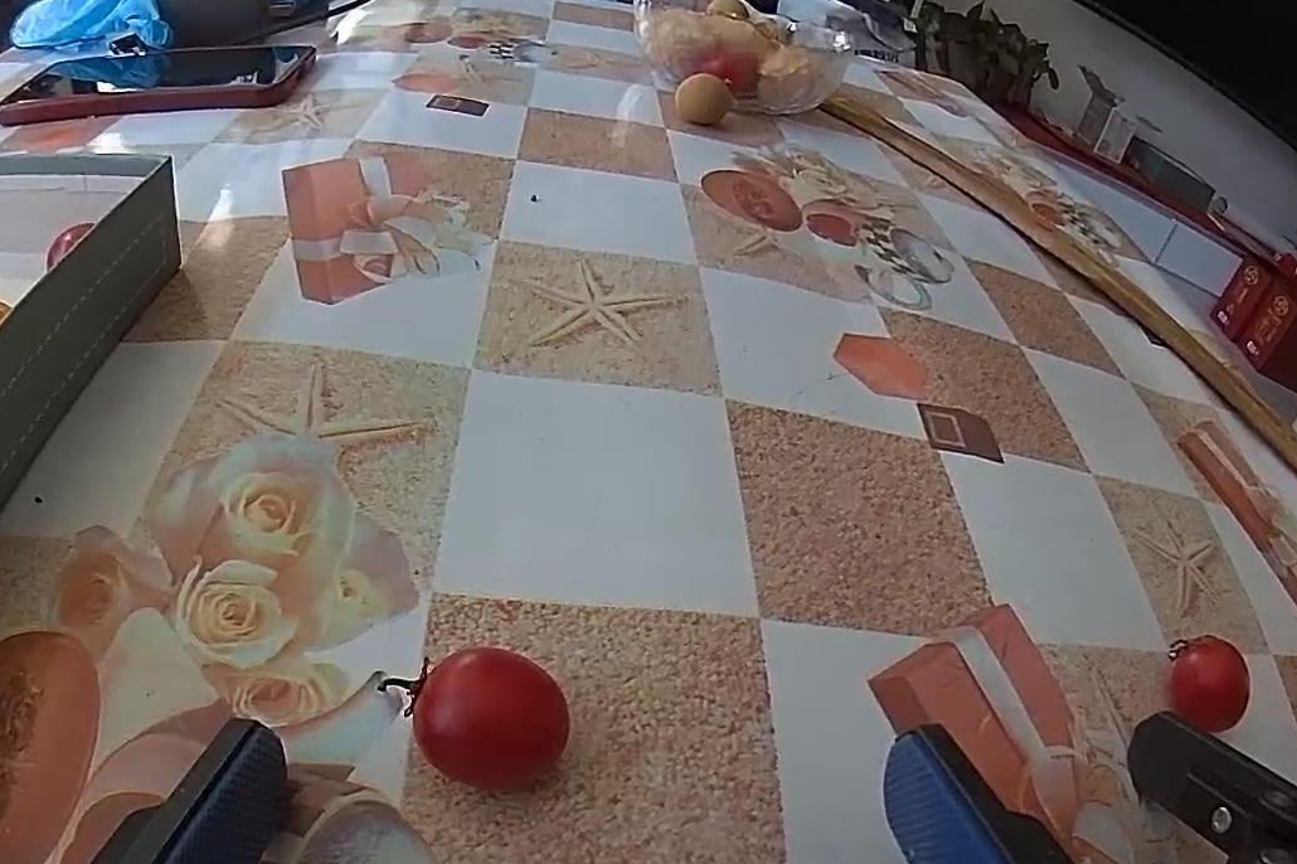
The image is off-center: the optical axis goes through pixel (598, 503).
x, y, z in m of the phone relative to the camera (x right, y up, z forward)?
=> (-0.187, 0.212, 0.293)
